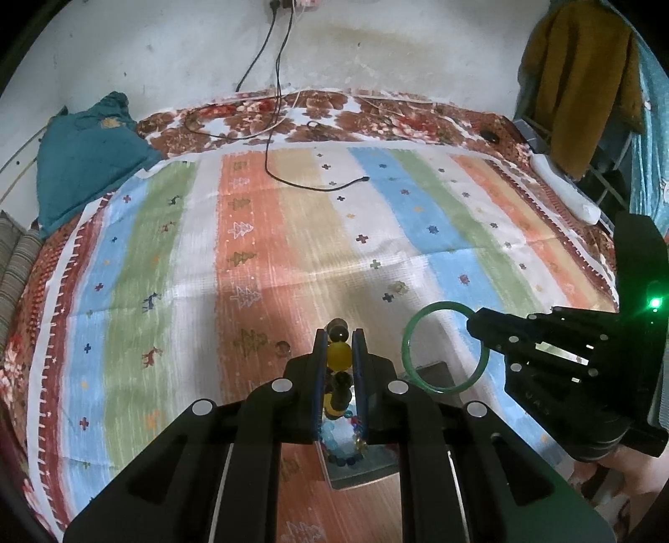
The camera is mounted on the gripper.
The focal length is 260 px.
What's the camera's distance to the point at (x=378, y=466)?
21.2 centimetres
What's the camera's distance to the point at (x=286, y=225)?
41.1 centimetres
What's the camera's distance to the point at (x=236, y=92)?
68.7 centimetres
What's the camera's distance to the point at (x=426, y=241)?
42.1 centimetres
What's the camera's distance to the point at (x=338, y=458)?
21.4 centimetres
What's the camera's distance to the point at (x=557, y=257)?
47.4 centimetres
